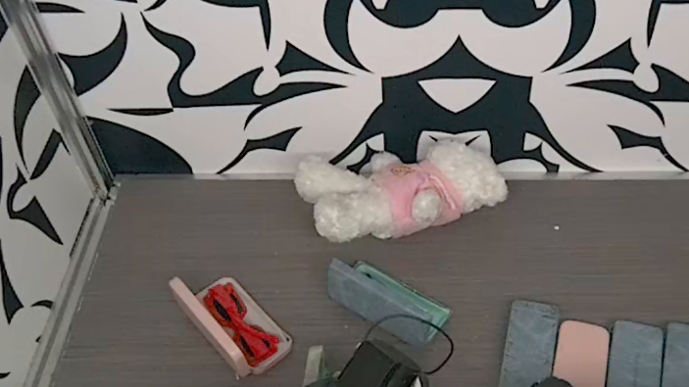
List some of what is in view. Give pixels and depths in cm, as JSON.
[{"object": "pink case red glasses", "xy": [251, 341], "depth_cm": 101.7}, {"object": "white pink plush toy", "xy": [388, 196], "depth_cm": 107.8}, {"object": "empty grey teal case", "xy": [394, 305], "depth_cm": 97.4}]
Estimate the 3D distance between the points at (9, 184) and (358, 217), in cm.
47.7
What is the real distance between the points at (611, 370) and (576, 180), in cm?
39.9
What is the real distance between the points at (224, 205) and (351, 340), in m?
0.373
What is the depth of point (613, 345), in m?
0.994
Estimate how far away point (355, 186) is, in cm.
111.9
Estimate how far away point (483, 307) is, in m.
1.041
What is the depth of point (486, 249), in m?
1.128
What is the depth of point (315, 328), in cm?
102.8
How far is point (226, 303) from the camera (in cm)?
103.6
